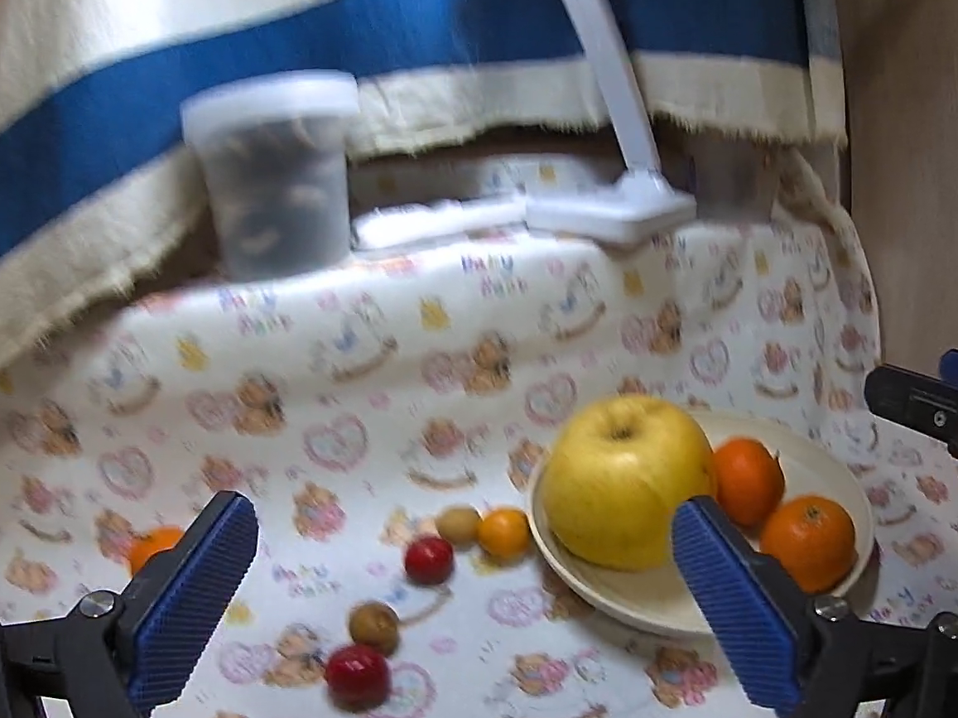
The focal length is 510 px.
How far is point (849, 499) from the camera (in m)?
0.21
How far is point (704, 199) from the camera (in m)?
0.37
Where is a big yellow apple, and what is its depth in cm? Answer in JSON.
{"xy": [625, 482], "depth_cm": 19.6}
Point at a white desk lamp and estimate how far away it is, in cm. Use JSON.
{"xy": [617, 209], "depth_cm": 28.9}
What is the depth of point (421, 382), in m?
0.28
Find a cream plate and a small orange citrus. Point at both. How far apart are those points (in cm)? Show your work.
Cream plate: at (832, 478), depth ≈ 23.7 cm
Small orange citrus: at (503, 532), depth ≈ 24.4 cm
Gap in the image plane ≈ 20.1 cm
Depth gap = 24.4 − 23.7 = 0.7 cm
Straight-line distance = √(gap in the image plane² + depth gap²) = √(20.1² + 0.7²) = 20.1 cm
